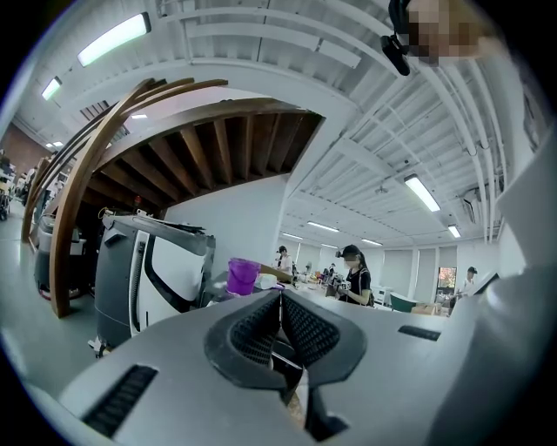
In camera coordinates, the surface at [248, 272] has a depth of 0.61 meters.
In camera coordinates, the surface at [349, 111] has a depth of 0.86 meters.
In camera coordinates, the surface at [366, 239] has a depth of 4.85 meters.
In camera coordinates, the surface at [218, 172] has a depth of 1.62 meters.
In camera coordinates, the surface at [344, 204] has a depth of 3.08 meters.
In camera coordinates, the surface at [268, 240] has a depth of 2.06 meters.
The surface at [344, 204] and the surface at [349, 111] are 2.49 meters apart.
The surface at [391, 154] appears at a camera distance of 1.35 meters.
